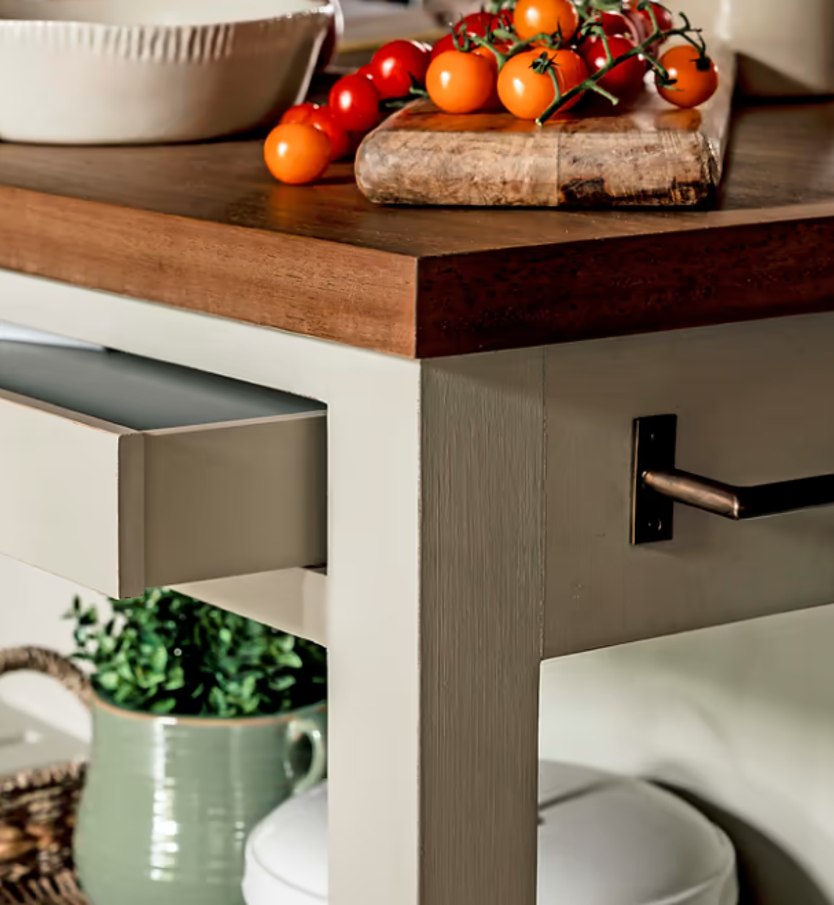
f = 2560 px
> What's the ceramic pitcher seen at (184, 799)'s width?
around 0.6ft
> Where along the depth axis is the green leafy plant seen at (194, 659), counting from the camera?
around 5.1ft
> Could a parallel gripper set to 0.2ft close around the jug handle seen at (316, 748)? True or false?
true
